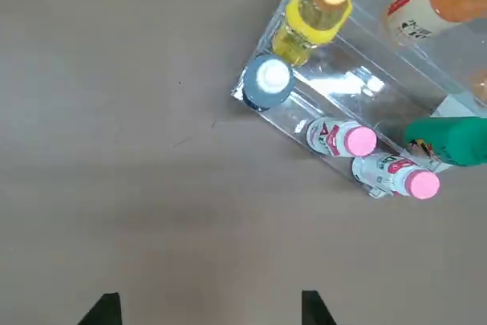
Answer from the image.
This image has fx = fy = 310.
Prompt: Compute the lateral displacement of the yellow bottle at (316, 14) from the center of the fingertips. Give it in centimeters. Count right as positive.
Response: 9.2

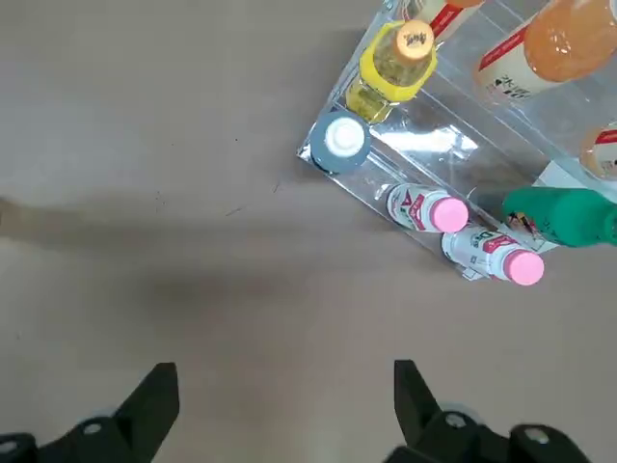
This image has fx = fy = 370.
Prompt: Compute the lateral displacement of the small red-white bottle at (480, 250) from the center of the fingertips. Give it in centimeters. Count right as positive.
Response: 23.0

